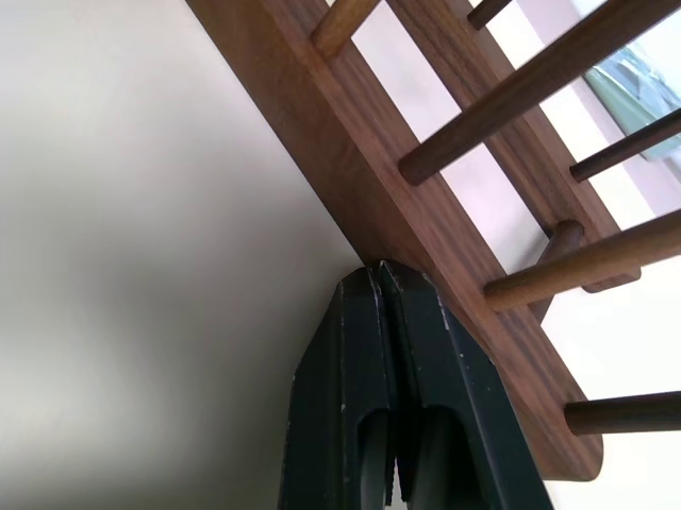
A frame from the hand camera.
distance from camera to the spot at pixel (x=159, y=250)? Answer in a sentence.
The spot at pixel (x=159, y=250) has a depth from the camera of 8.0 centimetres.
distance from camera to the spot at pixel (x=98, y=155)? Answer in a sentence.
The spot at pixel (x=98, y=155) has a depth from the camera of 8.0 centimetres.
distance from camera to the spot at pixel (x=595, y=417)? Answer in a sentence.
The spot at pixel (x=595, y=417) has a depth from the camera of 9.3 centimetres.
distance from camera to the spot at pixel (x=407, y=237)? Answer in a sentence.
The spot at pixel (x=407, y=237) has a depth from the camera of 9.3 centimetres.
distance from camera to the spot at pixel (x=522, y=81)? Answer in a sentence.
The spot at pixel (x=522, y=81) has a depth from the camera of 6.8 centimetres.
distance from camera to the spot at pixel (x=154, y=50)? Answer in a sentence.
The spot at pixel (x=154, y=50) has a depth from the camera of 9.5 centimetres.
